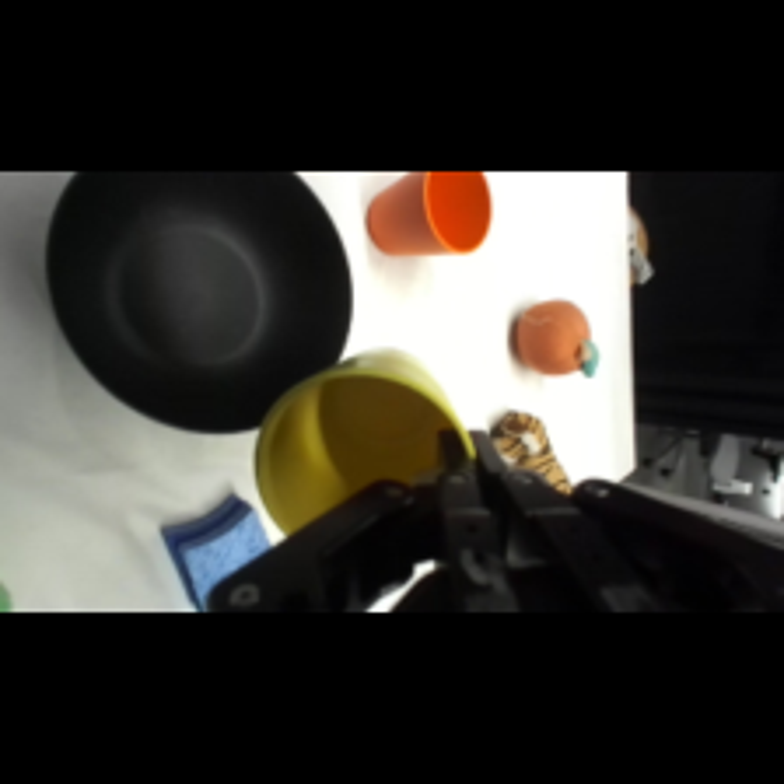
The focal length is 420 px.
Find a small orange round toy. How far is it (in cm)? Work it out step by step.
Pixel: (554, 334)
Edges: (554, 302), (554, 372)
Size in the image = 372 − 302 = 70 px
True size ≈ 8.1 cm
Depth = focal length × true size / size in the image = 420 × 8.1 / 70 = 48.6 cm
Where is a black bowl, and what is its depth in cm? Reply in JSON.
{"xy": [197, 295], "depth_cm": 29.5}
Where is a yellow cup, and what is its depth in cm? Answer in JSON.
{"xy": [355, 439], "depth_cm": 20.3}
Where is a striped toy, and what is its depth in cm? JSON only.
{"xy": [526, 446], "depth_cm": 48.8}
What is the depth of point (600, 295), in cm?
66.8
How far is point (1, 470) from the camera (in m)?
0.240
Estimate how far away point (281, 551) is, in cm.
9.1
